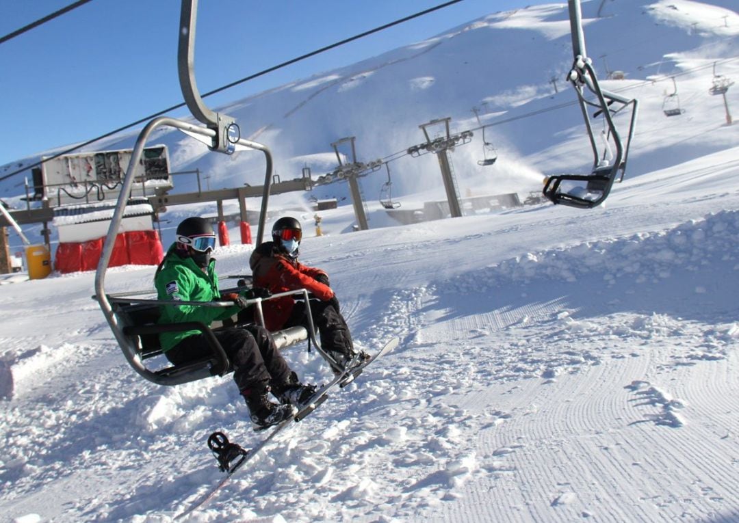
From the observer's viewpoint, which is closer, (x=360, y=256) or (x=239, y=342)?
(x=239, y=342)

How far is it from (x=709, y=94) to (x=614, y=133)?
7021 cm

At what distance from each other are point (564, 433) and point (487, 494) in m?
0.82

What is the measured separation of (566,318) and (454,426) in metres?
2.65

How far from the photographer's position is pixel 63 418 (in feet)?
21.2

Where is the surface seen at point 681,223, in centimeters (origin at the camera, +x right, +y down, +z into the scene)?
(405, -50, 810)

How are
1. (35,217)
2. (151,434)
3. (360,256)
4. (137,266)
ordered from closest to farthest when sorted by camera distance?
(151,434), (360,256), (137,266), (35,217)

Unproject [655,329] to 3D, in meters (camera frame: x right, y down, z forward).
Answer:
(2.54, 0.61, 5.56)

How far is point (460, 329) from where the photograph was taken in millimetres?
6766

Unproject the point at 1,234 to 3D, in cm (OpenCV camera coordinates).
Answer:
(-1390, -103, 2359)

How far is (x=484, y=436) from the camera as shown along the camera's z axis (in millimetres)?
3879

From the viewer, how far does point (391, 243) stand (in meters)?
12.1

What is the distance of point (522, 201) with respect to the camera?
46.1m

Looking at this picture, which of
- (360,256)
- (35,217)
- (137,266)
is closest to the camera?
(360,256)

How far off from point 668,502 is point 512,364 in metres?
2.67

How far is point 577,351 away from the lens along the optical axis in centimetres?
534

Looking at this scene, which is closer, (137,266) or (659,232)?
(659,232)

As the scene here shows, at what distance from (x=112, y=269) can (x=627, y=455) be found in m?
15.2

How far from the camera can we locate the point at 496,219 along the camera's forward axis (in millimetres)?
13430

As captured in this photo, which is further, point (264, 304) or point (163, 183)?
point (163, 183)

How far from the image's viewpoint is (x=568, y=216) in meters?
11.0

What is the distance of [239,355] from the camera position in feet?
12.7

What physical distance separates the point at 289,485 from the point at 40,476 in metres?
2.84
